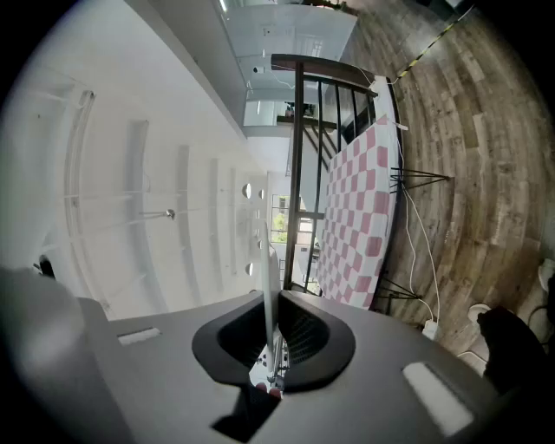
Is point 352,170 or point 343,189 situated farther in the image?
point 343,189

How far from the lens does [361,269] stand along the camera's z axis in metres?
0.502

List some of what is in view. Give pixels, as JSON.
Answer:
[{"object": "plate", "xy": [267, 278]}]

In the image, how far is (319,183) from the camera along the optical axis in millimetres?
1111

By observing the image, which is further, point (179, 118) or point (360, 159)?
point (179, 118)

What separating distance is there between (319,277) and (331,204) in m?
0.600

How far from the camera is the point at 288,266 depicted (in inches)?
46.52

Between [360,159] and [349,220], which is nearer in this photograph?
[360,159]

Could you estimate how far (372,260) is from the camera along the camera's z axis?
1.585ft

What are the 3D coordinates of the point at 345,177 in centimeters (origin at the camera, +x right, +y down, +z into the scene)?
(38.6, -26.8, 68.5)

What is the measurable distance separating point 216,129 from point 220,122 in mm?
280

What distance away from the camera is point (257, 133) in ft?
10.482

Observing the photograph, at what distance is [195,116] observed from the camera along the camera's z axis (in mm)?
1689

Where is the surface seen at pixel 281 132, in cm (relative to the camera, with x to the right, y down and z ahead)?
(8.0, -250.5, 315.9)

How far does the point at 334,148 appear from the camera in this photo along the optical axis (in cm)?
233.5

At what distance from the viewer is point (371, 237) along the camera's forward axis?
0.468 m

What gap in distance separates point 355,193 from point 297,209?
1.864 ft

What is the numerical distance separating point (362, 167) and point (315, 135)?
2.395 meters
